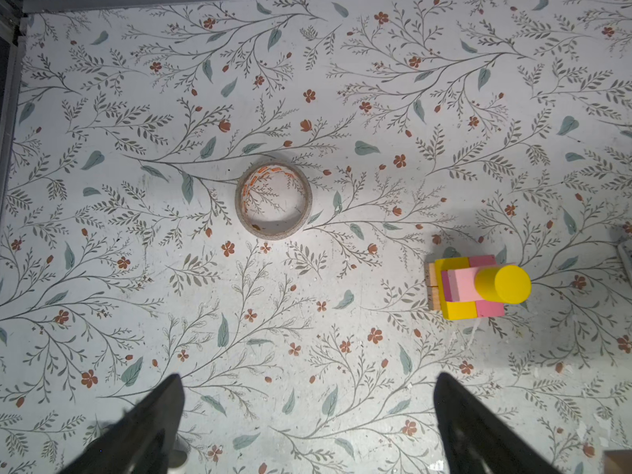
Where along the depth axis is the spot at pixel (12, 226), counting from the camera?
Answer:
About 323 millimetres.
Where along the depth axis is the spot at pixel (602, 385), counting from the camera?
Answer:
About 302 millimetres.
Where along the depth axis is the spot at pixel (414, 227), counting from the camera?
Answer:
About 326 millimetres.
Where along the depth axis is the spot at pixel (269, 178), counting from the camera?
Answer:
About 334 millimetres.
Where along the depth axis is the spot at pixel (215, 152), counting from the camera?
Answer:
About 338 millimetres.
